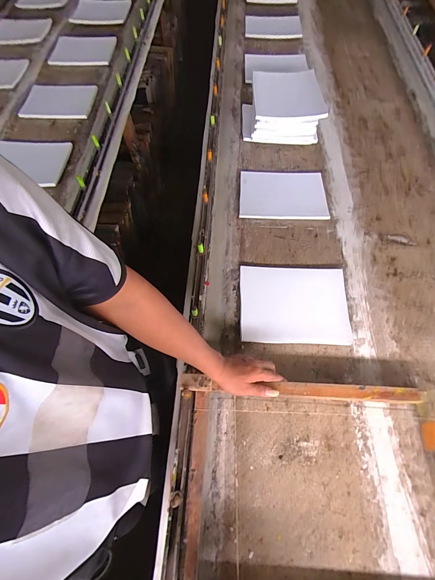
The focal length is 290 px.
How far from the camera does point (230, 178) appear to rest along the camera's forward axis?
0.950m

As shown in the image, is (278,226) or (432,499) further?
(278,226)

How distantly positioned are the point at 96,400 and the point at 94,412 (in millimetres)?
15

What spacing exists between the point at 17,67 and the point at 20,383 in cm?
146.3

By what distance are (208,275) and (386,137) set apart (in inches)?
32.52

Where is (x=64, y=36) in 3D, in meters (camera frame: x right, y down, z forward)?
(-0.648, -1.073, 1.216)

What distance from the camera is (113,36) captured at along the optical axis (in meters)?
1.205

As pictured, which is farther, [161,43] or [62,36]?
[161,43]

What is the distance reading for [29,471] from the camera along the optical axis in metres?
0.268

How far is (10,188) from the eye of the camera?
25.4cm

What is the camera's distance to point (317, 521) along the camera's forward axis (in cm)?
54.4

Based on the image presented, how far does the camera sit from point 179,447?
0.574 meters

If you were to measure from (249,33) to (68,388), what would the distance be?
60.88 inches

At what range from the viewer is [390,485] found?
0.568 metres

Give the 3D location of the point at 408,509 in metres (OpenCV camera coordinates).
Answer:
(0.366, 0.420, 0.549)

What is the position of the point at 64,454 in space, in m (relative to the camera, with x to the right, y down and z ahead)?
(-0.168, 0.180, 0.315)

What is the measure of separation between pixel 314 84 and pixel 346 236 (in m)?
0.584

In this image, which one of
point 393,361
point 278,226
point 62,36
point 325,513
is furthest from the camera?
point 62,36

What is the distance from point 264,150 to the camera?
99.8 centimetres

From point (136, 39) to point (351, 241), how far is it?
121.4 centimetres

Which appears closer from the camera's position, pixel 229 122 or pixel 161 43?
pixel 229 122

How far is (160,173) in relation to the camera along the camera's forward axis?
1.864 m

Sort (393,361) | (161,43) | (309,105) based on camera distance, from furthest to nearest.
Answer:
(161,43), (309,105), (393,361)
